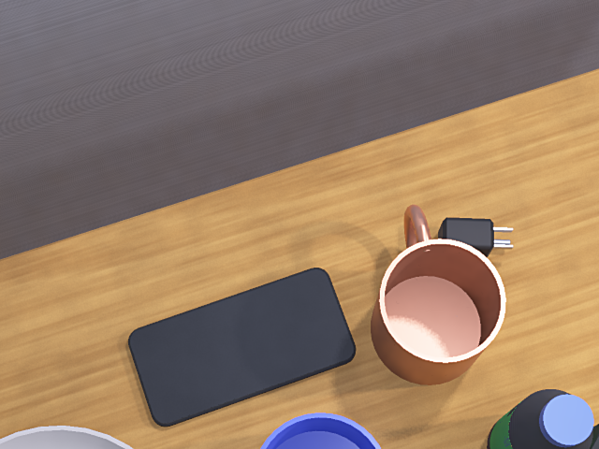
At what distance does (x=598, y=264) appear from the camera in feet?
3.093

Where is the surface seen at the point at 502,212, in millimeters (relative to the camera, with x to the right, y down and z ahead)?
(151, -9, 953)

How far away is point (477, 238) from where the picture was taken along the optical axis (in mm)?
911

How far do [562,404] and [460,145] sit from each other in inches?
10.56

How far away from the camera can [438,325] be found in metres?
0.925

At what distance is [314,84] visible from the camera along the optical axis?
62.43 inches

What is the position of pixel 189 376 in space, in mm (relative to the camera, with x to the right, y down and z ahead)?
(-78, 108, 908)

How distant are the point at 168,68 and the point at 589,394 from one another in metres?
0.663

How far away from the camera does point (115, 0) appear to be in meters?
1.211

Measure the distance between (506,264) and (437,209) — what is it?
0.215 ft

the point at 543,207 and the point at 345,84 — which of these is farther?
the point at 345,84

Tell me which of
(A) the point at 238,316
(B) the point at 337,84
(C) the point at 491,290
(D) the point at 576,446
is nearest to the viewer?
(D) the point at 576,446

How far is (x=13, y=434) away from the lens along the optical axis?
869 mm

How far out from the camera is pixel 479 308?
3.009ft

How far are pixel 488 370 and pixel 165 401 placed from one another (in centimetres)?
23.2

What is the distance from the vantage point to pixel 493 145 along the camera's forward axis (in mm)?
968

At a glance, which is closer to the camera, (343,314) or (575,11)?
(343,314)
